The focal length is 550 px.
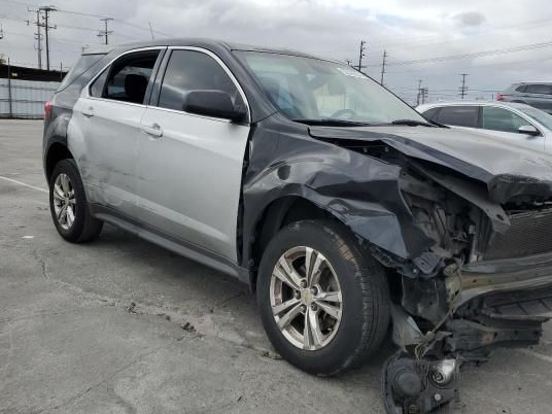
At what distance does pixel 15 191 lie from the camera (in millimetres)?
8553

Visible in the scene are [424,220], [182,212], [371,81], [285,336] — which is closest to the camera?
[424,220]

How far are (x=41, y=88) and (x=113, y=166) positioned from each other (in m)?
40.8

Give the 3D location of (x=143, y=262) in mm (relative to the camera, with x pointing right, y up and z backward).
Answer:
(-1210, -504, -5060)

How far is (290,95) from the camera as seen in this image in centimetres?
364

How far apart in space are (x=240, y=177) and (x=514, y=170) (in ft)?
5.14

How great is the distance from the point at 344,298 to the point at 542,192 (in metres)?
1.16

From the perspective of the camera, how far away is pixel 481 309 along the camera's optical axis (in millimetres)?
2747

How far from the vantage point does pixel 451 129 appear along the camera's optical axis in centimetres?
403

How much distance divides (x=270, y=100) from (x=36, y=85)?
137 feet

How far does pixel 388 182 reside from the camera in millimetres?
2632

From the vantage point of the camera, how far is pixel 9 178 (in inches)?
385

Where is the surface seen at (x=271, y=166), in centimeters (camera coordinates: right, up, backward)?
(-3, 24, -318)

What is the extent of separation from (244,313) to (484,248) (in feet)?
6.11

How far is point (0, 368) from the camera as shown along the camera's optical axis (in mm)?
3089

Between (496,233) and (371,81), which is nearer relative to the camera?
(496,233)

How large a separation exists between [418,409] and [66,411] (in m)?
1.69

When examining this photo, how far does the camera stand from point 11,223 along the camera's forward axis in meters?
6.38

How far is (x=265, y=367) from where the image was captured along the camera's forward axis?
317 cm

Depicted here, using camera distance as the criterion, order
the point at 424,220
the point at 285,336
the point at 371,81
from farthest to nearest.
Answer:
the point at 371,81
the point at 285,336
the point at 424,220

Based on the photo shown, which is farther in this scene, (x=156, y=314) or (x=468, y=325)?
(x=156, y=314)

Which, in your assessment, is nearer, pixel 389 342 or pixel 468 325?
pixel 468 325

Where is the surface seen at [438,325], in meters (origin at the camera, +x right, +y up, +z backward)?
(0.77, -0.56, -2.58)
